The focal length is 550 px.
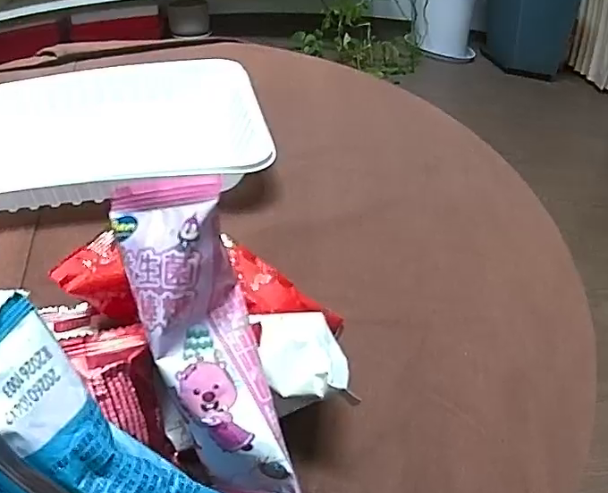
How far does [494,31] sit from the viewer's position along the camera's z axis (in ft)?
6.400

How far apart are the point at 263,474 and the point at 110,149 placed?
10.90 inches

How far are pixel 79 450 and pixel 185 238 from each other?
0.222 ft

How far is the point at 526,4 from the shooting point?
178.2cm

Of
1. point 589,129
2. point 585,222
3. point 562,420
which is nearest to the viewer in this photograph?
point 562,420

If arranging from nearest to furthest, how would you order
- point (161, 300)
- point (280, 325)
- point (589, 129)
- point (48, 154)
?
point (161, 300), point (280, 325), point (48, 154), point (589, 129)

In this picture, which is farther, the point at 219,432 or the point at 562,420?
the point at 562,420

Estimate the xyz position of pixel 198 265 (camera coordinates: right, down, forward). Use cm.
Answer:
(-3.1, 0.6, 16.0)

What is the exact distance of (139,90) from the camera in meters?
0.426

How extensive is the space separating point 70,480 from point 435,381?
6.61 inches

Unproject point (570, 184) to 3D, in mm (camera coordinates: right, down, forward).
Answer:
(718, -199, 1341)

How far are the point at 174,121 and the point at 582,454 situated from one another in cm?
34.4

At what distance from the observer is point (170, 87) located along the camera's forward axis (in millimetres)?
430

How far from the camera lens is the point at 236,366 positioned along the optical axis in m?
0.164

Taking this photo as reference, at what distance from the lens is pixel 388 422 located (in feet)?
0.728

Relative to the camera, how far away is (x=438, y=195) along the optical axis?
0.357m

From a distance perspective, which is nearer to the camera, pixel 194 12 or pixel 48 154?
pixel 48 154

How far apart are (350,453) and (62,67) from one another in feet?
1.564

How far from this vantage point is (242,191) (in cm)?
33.6

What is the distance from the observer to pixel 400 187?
0.358 meters

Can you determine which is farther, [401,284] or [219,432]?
[401,284]

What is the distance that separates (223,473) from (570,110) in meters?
1.951

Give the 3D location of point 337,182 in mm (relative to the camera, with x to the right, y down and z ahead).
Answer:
(23, -41, 354)
